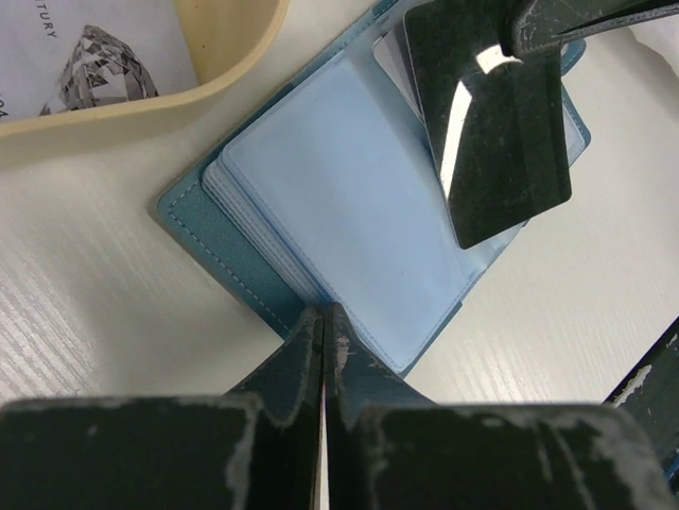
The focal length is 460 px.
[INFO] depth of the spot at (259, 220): 14 centimetres.
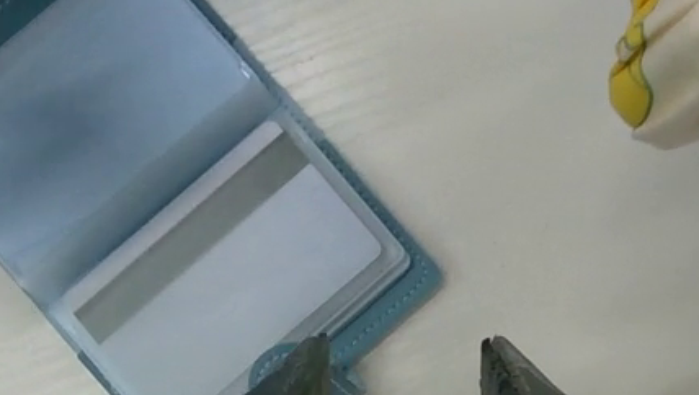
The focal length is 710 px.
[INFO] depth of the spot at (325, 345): 14 centimetres.
